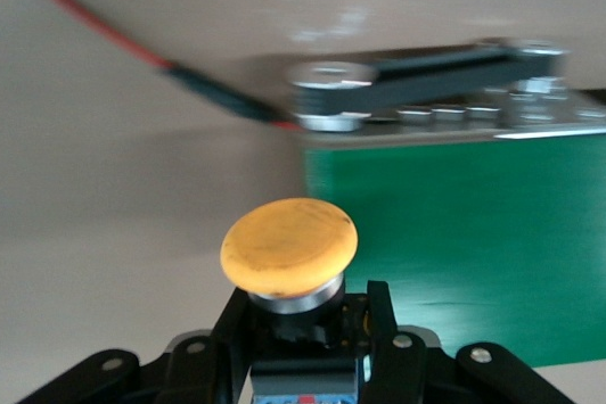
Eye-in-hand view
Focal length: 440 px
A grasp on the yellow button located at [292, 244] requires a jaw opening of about 0.04m.
